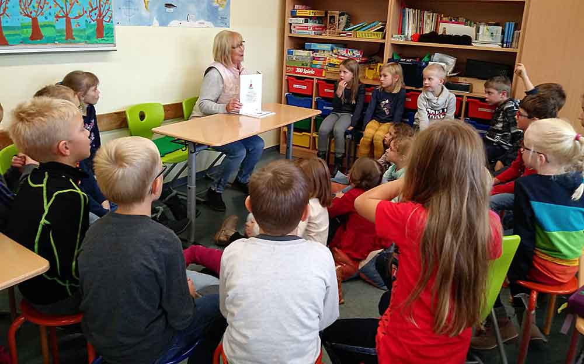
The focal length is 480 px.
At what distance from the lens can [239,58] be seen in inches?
151

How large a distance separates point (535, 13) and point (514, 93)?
25.1 inches

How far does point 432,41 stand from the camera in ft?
14.2

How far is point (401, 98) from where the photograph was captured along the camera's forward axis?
4.38m

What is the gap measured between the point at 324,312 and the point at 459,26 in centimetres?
374

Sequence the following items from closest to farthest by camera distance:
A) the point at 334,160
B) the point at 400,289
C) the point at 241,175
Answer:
the point at 400,289 < the point at 241,175 < the point at 334,160

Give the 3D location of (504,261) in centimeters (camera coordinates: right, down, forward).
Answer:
(68, 25, 153)

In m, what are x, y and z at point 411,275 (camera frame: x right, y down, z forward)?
(0.35, 0.28, 1.41)

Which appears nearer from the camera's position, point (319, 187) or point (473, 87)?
point (319, 187)

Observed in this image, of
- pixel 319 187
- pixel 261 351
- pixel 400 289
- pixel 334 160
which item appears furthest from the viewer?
pixel 334 160

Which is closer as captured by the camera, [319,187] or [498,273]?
[498,273]

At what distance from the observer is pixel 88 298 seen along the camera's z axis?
1.36 metres

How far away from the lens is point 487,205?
1.35m

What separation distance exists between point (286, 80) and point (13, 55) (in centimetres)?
282

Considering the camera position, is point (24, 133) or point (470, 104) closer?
point (24, 133)

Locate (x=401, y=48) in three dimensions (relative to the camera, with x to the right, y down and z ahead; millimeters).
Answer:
(1093, -1338, 4777)

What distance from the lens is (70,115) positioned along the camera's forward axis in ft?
5.71

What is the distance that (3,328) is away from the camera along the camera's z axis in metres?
2.20

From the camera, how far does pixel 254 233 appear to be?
213 cm

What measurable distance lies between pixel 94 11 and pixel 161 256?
244 centimetres

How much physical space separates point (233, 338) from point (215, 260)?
2.37ft

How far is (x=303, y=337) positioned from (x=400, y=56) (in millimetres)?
4019

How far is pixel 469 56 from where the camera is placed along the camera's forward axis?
4.59 meters
